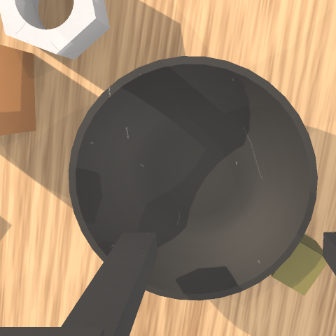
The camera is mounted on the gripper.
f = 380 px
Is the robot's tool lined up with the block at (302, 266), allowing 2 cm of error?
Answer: No
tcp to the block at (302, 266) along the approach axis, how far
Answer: About 0.8 cm
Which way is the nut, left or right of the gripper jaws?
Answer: Left
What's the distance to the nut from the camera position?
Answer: About 15.4 cm
